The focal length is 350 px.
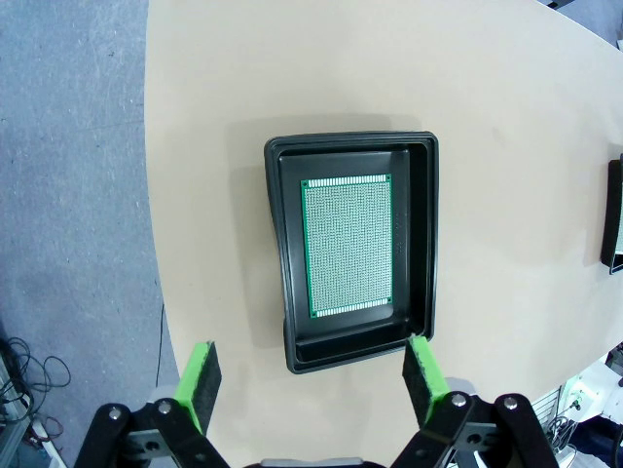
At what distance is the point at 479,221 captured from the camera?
33.5cm

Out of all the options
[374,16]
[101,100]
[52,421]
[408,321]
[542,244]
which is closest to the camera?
[374,16]

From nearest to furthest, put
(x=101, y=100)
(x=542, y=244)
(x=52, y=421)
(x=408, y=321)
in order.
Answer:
(x=408, y=321)
(x=542, y=244)
(x=101, y=100)
(x=52, y=421)

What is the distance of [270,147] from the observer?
0.763 ft

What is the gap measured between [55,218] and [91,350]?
50.8 cm

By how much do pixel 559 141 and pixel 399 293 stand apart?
286 mm

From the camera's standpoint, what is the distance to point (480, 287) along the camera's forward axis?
1.164 feet

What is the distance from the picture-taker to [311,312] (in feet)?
0.986

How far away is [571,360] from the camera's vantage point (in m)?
0.469

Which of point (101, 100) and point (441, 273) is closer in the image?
point (441, 273)

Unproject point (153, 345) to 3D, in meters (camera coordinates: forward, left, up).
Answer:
(1.167, 0.584, -0.393)

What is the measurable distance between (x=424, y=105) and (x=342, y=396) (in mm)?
293

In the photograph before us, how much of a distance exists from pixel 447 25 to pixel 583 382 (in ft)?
3.127

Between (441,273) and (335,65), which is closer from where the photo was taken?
(335,65)

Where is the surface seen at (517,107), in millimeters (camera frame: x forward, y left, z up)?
(321, -226, 144)

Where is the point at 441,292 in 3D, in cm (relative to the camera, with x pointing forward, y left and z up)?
(34.0, -13.3, -5.5)

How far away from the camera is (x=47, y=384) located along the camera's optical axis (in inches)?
42.14

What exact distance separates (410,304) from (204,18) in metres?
0.308

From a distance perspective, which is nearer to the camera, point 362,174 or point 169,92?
point 169,92

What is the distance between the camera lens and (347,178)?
282mm

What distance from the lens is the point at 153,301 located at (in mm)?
1132

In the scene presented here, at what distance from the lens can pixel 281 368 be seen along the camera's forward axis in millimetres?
308

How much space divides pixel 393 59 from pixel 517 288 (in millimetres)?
298
